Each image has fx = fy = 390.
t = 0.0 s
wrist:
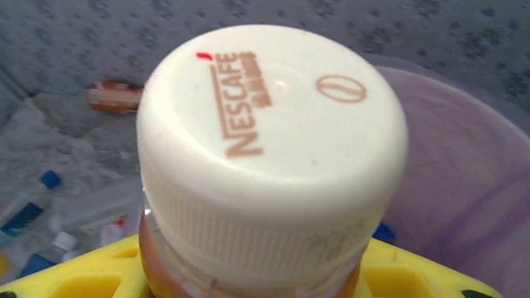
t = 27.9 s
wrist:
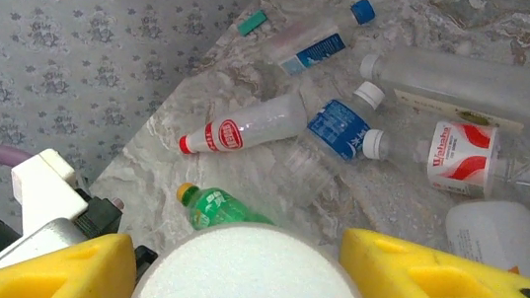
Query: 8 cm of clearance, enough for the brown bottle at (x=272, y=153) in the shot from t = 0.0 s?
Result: yes
